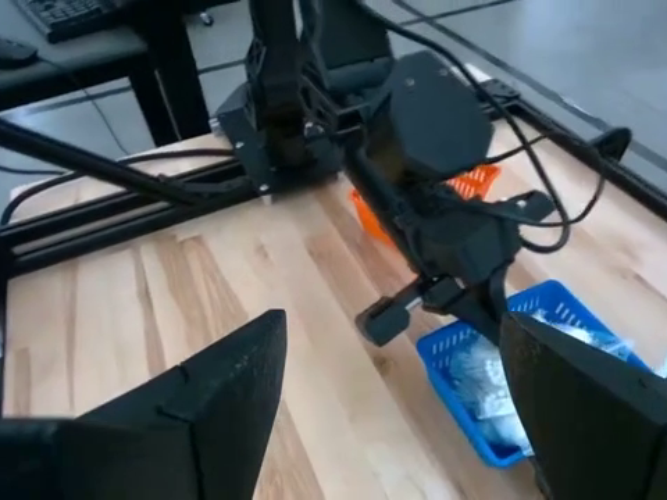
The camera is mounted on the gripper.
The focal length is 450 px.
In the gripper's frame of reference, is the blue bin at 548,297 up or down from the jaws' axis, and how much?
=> 0.13 m down.
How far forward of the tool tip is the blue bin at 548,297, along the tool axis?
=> Around 0.28 m.
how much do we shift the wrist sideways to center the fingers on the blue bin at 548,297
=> 0.17 m to the right.
